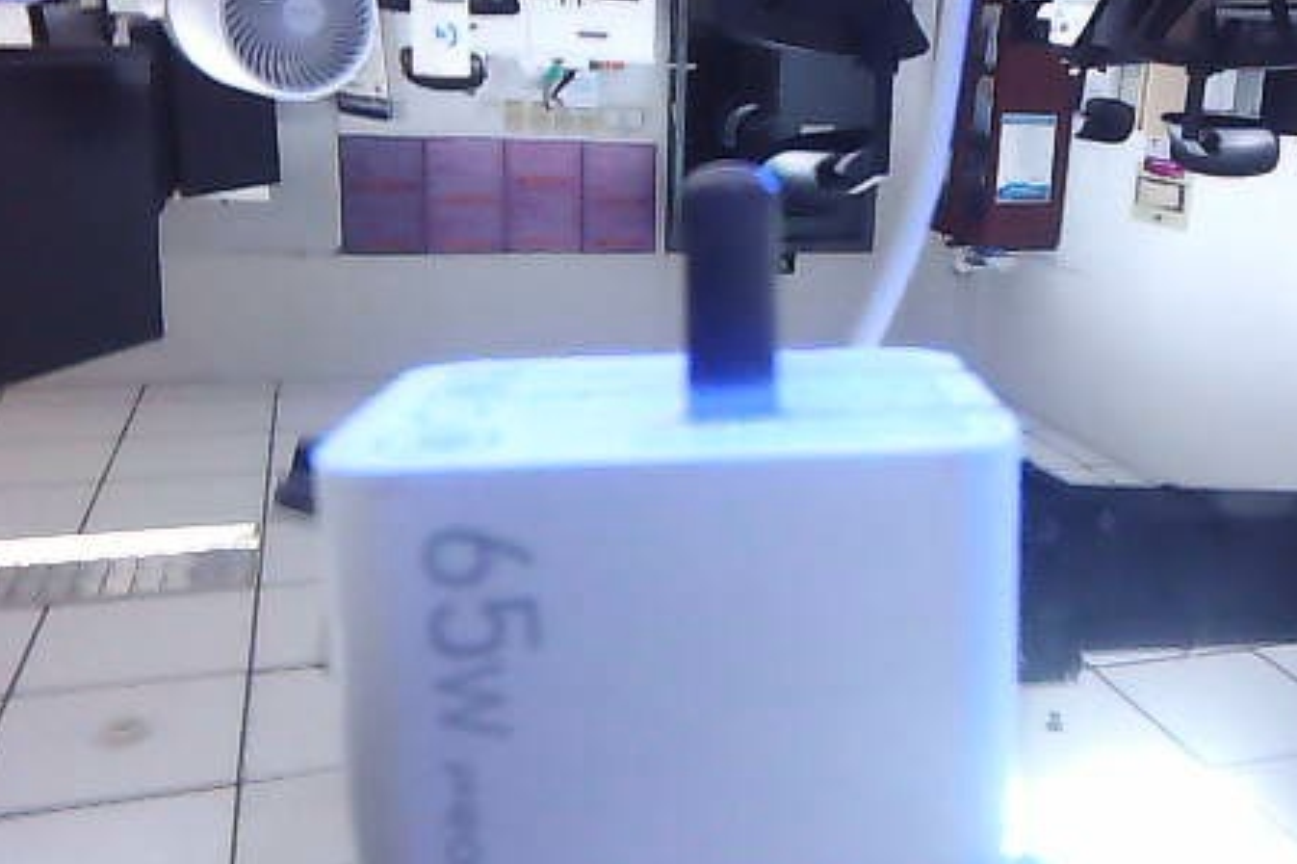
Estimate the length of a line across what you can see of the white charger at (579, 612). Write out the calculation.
Physical size ≈ 4.1 cm
Edges: (336, 612), (1018, 612)
Size in pixels = 1018 − 336 = 682 px
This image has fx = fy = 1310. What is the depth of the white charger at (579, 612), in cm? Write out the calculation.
Distance from the camera = focal length × physical size ÷ size in pixels = 1310 × 4.1 ÷ 682 = 7.9 cm
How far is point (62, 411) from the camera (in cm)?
530.5
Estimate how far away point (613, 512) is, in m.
0.078
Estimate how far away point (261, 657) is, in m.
3.645
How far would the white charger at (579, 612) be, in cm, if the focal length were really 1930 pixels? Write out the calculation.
Distance from the camera = focal length × physical size ÷ size in pixels = 1930 × 4.1 ÷ 682 = 11.6 cm
